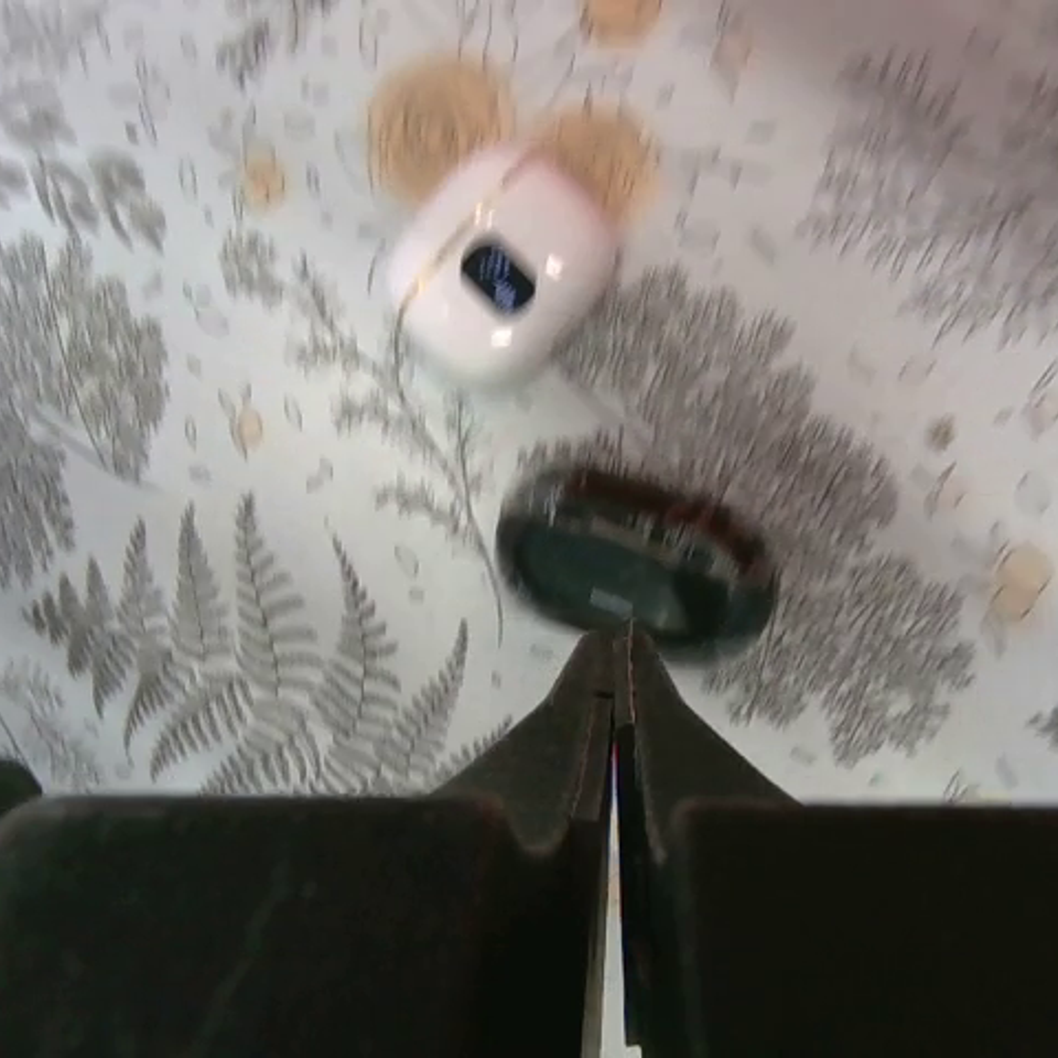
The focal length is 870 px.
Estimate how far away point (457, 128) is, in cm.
21.8
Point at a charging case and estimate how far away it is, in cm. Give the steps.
Location: (503, 263)
Endpoints: (426, 359), (570, 177)
Apparent span = √((570 − 426)² + (359 − 177)²) = 232 px
Physical span ≈ 5.3 cm
Depth = focal length × physical span / apparent span = 870 × 5.3 / 232 = 19.9 cm
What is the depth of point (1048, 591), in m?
0.197
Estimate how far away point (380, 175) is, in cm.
22.4
